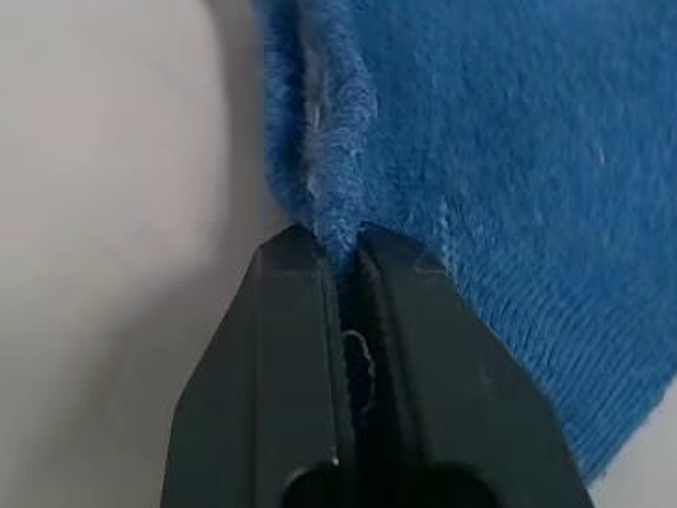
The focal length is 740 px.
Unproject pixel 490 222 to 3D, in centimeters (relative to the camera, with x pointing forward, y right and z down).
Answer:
(10.9, 2.2, -0.5)

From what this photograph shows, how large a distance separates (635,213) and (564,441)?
65 mm

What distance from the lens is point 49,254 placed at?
91 millimetres

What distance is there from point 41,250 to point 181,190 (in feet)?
0.068

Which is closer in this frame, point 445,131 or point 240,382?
point 240,382

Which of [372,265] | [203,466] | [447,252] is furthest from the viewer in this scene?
[447,252]

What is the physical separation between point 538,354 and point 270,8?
0.208 ft

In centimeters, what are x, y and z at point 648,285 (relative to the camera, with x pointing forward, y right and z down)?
(11.8, 4.7, 0.5)

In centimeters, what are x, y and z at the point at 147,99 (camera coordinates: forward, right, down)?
(10.4, -2.8, -2.3)

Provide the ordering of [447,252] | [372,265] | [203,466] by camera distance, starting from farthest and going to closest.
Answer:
[447,252]
[372,265]
[203,466]

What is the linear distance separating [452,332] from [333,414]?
0.051ft

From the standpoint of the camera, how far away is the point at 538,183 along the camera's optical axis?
0.113m

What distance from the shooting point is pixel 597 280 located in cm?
11.4

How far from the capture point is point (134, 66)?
0.105m

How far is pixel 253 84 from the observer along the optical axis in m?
0.111

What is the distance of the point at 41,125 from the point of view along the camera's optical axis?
9.6 centimetres

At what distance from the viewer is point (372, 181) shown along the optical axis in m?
0.100

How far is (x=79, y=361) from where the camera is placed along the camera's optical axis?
3.44 inches

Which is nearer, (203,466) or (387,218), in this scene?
(203,466)

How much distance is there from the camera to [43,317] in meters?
0.088

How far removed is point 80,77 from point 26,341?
0.128 ft
